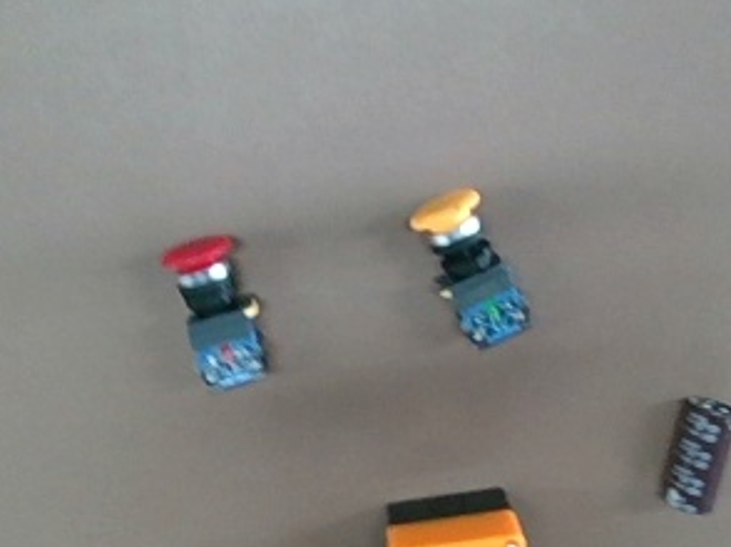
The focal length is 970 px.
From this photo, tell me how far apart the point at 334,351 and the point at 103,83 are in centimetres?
18.8

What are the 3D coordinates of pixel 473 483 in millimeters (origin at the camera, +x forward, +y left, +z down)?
(556, -63, 123)

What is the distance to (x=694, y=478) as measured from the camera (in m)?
0.534

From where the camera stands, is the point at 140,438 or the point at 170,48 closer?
the point at 170,48

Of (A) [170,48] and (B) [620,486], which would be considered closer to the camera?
(A) [170,48]

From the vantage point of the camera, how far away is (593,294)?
53.4 centimetres

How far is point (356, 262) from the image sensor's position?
52.9 cm

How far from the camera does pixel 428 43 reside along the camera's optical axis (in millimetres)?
505

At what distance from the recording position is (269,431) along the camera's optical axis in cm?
54.8

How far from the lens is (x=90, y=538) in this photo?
0.558 meters

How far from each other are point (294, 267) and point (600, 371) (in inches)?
7.20

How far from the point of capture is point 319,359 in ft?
1.770

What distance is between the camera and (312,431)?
0.548 metres

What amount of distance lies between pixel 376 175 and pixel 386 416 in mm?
137

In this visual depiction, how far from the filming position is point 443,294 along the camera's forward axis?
1.680ft

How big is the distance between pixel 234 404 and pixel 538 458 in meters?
0.178

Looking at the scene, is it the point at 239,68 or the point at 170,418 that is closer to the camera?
the point at 239,68

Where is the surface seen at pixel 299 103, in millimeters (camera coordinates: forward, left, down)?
(511, 34, -89)

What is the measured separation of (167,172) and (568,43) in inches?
8.72

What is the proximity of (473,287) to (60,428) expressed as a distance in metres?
0.246

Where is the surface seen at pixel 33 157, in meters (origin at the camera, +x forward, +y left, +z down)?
(0.514, 0.175, -0.060)
